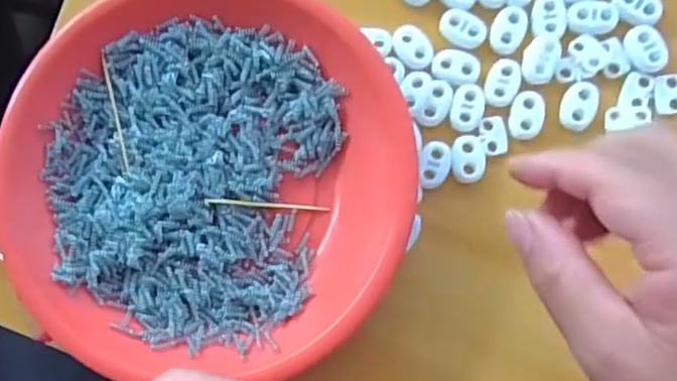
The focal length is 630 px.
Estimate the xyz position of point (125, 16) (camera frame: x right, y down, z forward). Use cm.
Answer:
(-10.3, -8.3, 29.9)

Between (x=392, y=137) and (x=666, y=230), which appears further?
(x=392, y=137)

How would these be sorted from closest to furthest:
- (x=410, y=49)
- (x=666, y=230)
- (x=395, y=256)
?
(x=666, y=230) < (x=395, y=256) < (x=410, y=49)

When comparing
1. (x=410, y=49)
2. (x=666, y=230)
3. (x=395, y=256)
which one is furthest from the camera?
(x=410, y=49)

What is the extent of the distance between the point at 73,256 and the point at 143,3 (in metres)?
0.126

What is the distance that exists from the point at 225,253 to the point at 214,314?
0.030m

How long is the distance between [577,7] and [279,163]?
6.18 inches

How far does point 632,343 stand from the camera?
0.662 feet

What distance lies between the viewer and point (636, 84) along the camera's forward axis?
319mm

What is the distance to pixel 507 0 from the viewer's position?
32.2cm

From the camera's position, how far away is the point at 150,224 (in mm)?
292

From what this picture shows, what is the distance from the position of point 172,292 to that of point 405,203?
0.116 meters

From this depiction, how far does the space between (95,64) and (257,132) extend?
3.45 inches

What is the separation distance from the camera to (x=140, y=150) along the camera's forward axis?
29.9 centimetres

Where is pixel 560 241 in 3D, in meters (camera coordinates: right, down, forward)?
(0.074, 0.018, 0.225)

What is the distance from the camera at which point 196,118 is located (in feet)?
0.998

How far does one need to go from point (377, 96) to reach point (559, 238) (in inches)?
4.26

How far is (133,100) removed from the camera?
0.303 metres

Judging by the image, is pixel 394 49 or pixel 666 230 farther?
pixel 394 49

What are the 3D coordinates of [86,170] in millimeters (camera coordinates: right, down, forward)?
(-126, -10, 301)

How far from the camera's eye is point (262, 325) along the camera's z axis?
0.287 metres

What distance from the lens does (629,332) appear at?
0.203m
